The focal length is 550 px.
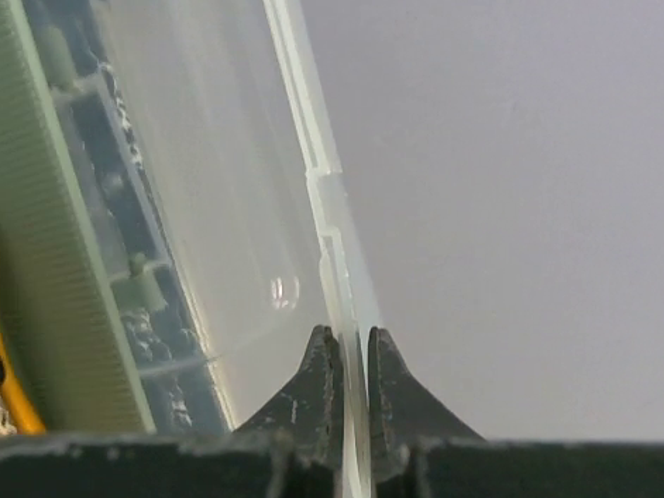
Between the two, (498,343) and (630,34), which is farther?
(498,343)

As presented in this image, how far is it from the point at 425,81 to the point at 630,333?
29.4 centimetres

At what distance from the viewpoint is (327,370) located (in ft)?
0.356

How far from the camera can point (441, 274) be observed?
0.532 meters

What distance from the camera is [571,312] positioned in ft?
1.618

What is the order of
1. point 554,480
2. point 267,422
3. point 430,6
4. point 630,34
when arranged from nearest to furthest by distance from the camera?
1. point 554,480
2. point 267,422
3. point 630,34
4. point 430,6

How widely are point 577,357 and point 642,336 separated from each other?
2.34 inches

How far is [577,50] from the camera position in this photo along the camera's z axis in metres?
0.449

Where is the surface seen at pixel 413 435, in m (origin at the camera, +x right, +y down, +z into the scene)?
(0.012, 0.026, 0.077)

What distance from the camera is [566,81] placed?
457 millimetres

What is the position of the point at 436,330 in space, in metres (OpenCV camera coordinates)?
(0.105, 0.082, 0.546)

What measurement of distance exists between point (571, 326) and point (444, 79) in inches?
9.98

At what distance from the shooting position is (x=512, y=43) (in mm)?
466

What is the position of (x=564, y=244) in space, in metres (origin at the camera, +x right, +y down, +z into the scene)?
(0.209, -0.004, 0.484)

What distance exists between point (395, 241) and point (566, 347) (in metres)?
0.190

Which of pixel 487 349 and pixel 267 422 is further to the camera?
pixel 487 349

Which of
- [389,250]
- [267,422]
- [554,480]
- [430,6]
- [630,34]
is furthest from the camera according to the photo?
[389,250]

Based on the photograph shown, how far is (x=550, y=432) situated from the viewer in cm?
52.3

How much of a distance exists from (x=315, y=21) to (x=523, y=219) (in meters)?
0.267

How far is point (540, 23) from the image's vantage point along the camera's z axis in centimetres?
45.5

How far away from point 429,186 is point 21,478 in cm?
50.3

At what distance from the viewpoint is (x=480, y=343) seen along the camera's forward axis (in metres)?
0.532

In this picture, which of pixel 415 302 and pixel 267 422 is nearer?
pixel 267 422
